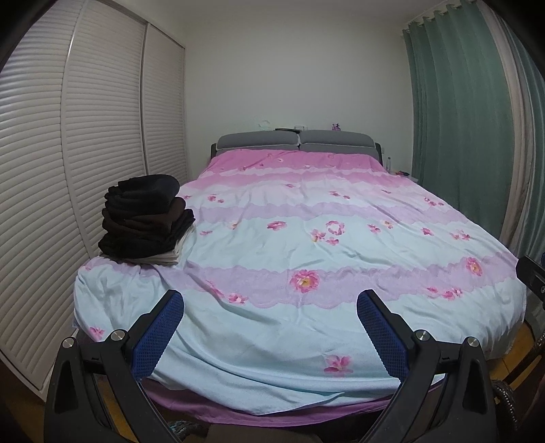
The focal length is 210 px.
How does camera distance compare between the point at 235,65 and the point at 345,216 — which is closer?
the point at 345,216

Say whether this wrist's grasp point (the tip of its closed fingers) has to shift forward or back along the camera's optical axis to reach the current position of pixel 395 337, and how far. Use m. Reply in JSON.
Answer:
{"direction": "back", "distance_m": 0.063}

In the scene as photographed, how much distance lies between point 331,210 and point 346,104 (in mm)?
2048

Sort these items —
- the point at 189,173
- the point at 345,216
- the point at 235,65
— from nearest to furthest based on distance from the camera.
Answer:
the point at 345,216, the point at 235,65, the point at 189,173

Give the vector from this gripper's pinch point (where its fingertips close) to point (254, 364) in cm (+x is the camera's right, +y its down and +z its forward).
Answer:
(-2.4, 17.6, 15.7)

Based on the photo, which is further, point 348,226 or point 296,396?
point 348,226

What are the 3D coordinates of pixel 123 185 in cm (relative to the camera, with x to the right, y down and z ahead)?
(-47.0, -15.1, 54.6)

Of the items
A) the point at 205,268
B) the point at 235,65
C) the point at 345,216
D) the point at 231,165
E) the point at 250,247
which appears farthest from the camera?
the point at 235,65

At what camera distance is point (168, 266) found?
563mm

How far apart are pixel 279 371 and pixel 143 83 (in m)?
2.165

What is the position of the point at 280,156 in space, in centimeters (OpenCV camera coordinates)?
(9.5, -64.3, 171.8)

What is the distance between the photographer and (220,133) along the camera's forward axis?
2316mm

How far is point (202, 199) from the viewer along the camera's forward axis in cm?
96.5

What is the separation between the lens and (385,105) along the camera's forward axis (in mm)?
1966

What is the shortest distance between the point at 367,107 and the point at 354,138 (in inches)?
20.69

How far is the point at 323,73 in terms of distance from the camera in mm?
1925

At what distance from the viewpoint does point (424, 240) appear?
0.590m

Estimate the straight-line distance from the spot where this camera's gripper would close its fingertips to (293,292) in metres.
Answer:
0.361

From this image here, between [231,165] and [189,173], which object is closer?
[231,165]

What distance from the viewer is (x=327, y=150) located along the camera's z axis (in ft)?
6.547

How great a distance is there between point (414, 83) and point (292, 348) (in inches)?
119.54

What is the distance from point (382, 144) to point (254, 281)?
2.552 m

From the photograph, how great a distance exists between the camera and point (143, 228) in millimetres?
526

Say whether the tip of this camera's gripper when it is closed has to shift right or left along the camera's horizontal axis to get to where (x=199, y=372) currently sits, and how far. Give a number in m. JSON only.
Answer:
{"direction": "left", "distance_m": 0.111}

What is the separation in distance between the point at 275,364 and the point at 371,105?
9.041ft

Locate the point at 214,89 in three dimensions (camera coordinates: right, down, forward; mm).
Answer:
(-672, -1744, 2074)

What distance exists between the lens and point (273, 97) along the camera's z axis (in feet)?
6.946
